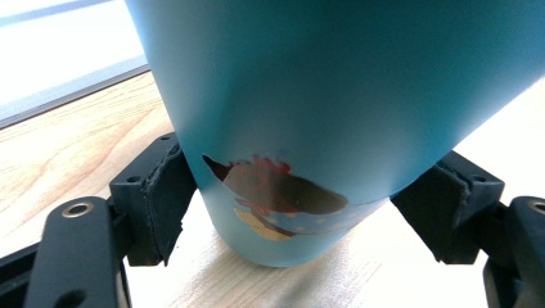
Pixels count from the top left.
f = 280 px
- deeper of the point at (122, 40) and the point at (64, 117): the point at (122, 40)
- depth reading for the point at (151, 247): 3 inches
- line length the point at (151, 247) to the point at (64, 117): 5 inches
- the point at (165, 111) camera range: 7 inches
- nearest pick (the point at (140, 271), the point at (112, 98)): the point at (140, 271)
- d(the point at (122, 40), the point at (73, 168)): 4 inches
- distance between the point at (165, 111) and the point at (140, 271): 4 inches
